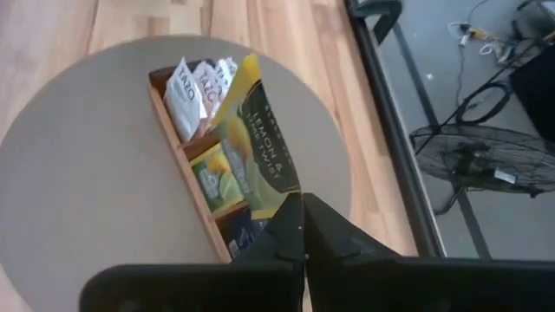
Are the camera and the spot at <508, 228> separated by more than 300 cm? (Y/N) N
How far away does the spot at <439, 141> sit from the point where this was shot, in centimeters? Roughly 107.9 cm
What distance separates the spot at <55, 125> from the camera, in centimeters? Roughly 30.2 cm
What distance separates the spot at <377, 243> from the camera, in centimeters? Roughly 6.7 cm
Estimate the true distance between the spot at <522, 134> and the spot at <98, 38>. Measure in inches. Roughly 51.6 in
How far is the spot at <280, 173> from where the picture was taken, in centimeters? Roughly 13.2 cm
